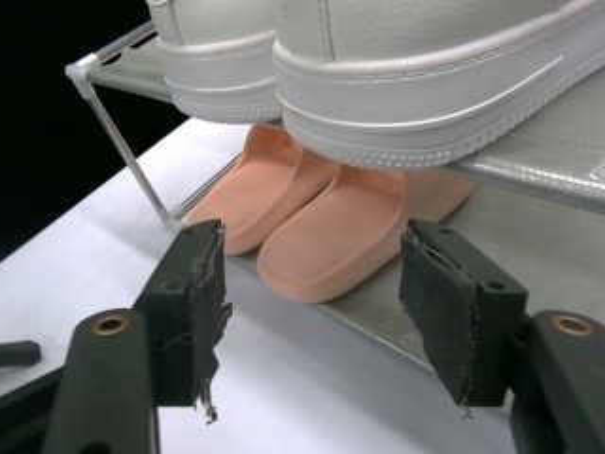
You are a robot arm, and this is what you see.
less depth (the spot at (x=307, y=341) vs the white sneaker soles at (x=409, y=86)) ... the white sneaker soles at (x=409, y=86)
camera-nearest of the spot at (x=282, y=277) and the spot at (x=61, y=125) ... the spot at (x=282, y=277)
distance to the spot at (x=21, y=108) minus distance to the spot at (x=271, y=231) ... 23 inches
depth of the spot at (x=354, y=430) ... 11 inches
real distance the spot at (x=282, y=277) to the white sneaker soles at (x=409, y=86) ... 9 inches
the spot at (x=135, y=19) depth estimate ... 44 inches
